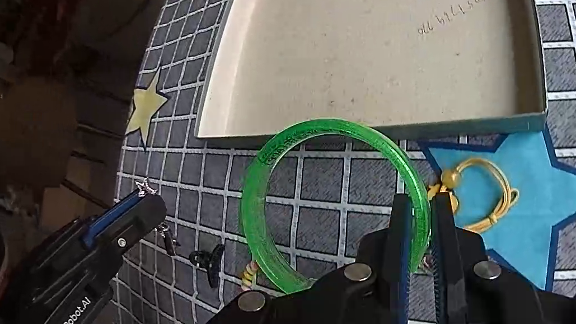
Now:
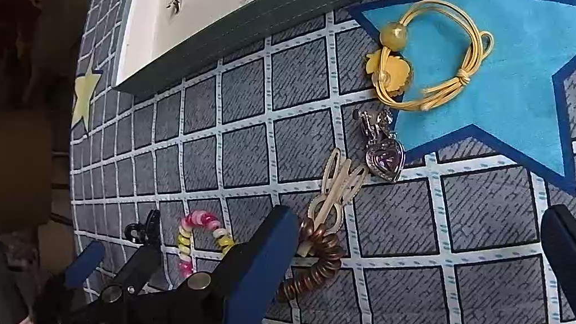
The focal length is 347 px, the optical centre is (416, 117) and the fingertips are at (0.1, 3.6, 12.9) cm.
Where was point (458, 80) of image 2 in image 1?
[489, 221]
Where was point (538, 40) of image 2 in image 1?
[549, 199]
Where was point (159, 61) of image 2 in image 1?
[249, 137]
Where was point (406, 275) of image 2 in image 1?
out of view
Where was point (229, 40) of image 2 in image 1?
[315, 139]
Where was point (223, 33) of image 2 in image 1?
[314, 136]
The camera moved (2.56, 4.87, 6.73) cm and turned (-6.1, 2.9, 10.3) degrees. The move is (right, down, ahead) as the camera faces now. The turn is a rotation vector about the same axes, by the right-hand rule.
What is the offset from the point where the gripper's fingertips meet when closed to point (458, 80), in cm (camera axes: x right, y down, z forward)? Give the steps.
Match in image 1: (489, 221)
Lens distortion: small
With the camera's turn undone = (489, 221) rotated by (6.1, -2.9, -10.3) degrees = (483, 169)
Disparity in y = 169 − 80 = 89 px
Pixels from centre = 169 − 117 = 52 px
Depth = (focal length × move down − pixels from centre × move ahead) / disparity = (347 × 4.87 − 52 × 6.73) / 89 = (1689.89 − 349.96) / 89 = 1339.93 / 89 = 15.1 cm
Right of the camera = (x − centre x) × depth / focal length = (458 − 416) × 15.1 / 347 = 1.8 cm
Down from the camera = (y − centre y) × depth / focal length = (80 − 117) × 15.1 / 347 = -1.6 cm
From the fingertips = (right, down, depth) − fingertips = (1.8, -1.6, 15.1) − (0.1, 3.6, 12.9) = (1.7, -5.2, 2.2) cm
Between the fingers? no
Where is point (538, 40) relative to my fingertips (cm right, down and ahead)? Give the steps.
Match in image 1: (549, 199)
Lens distortion: too large to triangulate
Depth by eye ≈ 14.1 cm
Right of the camera ≈ 5.3 cm
Down from the camera ≈ -3.4 cm
From the fingertips = (right, down, depth) − fingertips = (5.3, -3.4, 14.1) − (0.1, 3.6, 12.9) = (5.2, -7.0, 1.2) cm
Between the fingers? no
